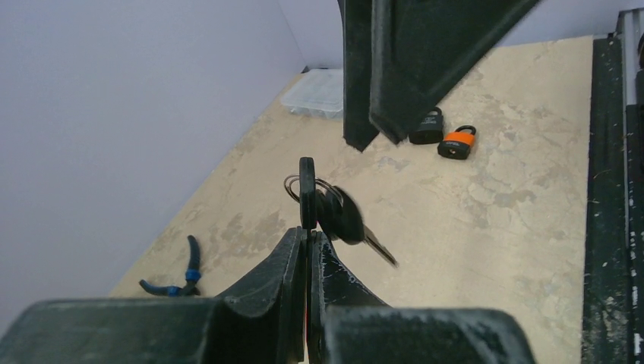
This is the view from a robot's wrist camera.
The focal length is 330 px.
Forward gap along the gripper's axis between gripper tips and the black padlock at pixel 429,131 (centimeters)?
approx. 33.9 cm

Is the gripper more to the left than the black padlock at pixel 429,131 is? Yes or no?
yes

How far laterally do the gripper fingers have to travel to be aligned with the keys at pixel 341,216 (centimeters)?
1.3 cm to the right

